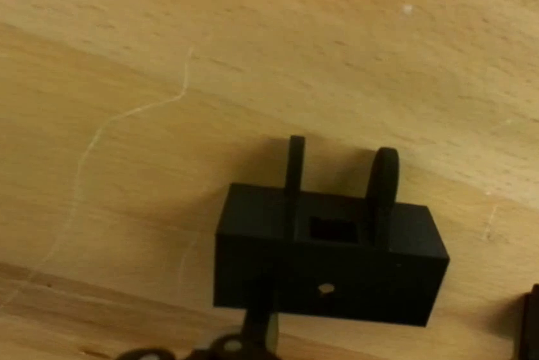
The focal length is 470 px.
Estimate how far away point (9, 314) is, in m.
0.21
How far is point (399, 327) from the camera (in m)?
0.22
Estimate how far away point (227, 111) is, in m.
0.16
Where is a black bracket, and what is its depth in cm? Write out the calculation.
Location: (343, 252)
Endpoints: (221, 217), (441, 239)
Apparent size = √((441 − 221)² + (239 − 217)²) = 221 px
True size ≈ 7.5 cm
Distance from the camera = focal length × true size ÷ apparent size = 470 × 7.5 ÷ 221 = 16.0 cm
